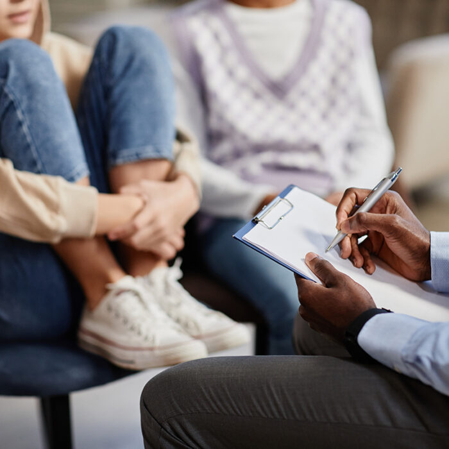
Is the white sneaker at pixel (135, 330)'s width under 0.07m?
No.
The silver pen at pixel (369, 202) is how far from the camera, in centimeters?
114.1
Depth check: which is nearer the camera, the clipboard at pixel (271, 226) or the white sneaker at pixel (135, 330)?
clipboard
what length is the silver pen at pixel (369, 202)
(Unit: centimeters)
14.9
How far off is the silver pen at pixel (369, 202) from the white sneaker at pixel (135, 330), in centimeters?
40.4
